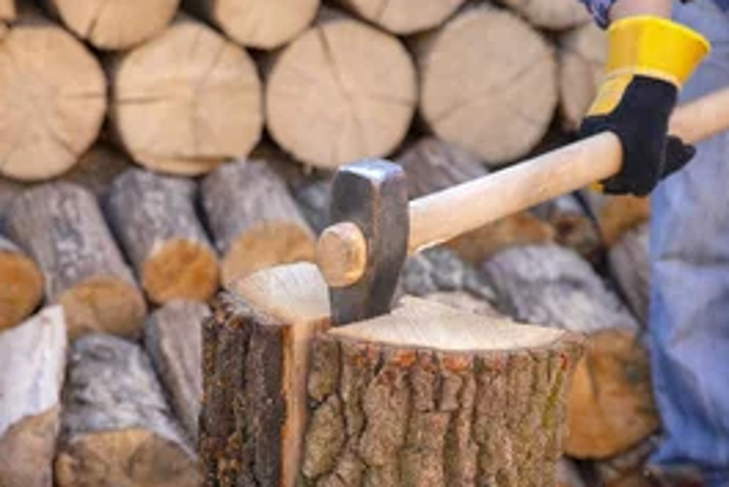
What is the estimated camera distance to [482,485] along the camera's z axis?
4.32 meters

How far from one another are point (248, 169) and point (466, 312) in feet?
10.6

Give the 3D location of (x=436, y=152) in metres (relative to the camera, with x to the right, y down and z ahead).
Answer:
(0.16, -0.20, 8.07)

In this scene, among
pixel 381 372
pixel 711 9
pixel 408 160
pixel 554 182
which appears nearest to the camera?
pixel 381 372

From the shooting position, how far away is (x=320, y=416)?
4247 mm

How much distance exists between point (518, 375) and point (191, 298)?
3.24 meters

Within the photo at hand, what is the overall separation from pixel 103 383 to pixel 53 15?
3.37 feet

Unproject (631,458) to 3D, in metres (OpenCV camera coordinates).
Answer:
(0.56, 0.45, 7.66)

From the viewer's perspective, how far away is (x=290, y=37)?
25.8 ft

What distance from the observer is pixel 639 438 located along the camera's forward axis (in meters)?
7.64

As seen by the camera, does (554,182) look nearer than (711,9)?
Yes

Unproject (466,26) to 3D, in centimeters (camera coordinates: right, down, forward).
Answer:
(22, -48, 811)

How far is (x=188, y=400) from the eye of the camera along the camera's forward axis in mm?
7037

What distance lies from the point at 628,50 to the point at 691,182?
1.08 m

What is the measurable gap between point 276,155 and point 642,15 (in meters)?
2.50

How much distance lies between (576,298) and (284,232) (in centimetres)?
63

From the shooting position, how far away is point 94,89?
7.68 metres

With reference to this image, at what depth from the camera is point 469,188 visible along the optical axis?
4.90 metres

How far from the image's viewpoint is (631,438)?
25.0 ft

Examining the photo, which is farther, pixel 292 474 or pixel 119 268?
pixel 119 268

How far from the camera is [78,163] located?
8027 mm

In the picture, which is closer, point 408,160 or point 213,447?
point 213,447

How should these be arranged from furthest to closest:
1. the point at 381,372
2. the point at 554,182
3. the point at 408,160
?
the point at 408,160 → the point at 554,182 → the point at 381,372
